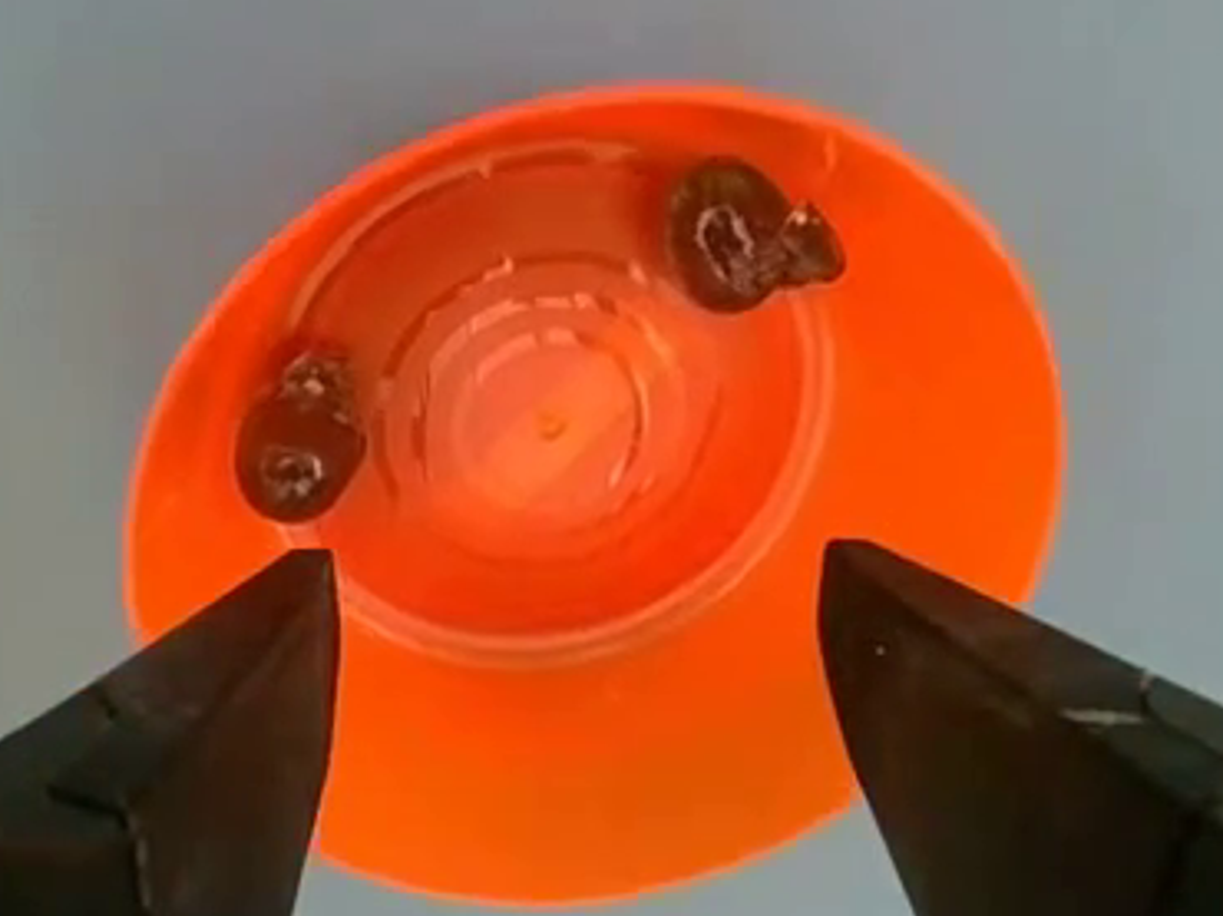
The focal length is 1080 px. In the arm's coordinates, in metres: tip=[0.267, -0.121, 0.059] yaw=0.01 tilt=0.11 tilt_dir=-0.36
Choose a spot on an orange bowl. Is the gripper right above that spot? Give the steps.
Orange bowl: pixel (599, 464)
Spot straight below the gripper: (501, 388)
Error right in the picture ≈ 0.016 m
Error up in the picture ≈ -0.014 m
Picture right, in the arm's axes = (cos(yaw), sin(yaw)) = (cos(0.01), sin(0.01)) = (1.000, 0.010)
Picture up, in the arm's axes = (-sin(yaw), cos(yaw)) = (-0.010, 1.000)
Move = error right × picture right + error up × picture up = 0.016 × (1.000, 0.010) + (-0.014) × (-0.010, 1.000) = (0.016, -0.014) m
New position = tip + move = (0.267, -0.121) + (0.016, -0.014) = (0.283, -0.135) m
Length of the move = √(0.016² + (-0.014)²) = 0.021 m
Lined up (within 0.02 m)? 0.021 ≥ 0.02, so no
